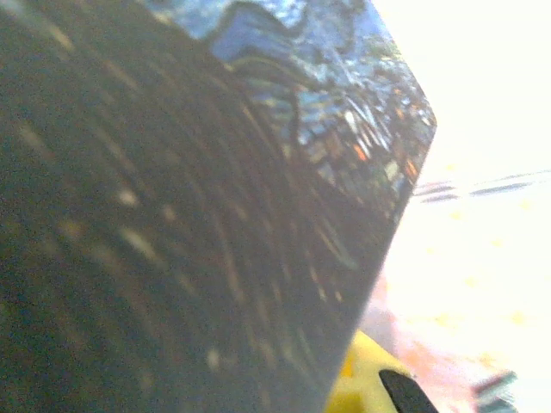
- Out of the surface at (467, 179) and the surface at (510, 40), which is closer in?
- the surface at (510, 40)
- Out of the surface at (410, 319) and the surface at (487, 41), which is closer in?
- the surface at (487, 41)
- Out of the surface at (487, 16) and the surface at (406, 261), which is closer in?
- the surface at (487, 16)
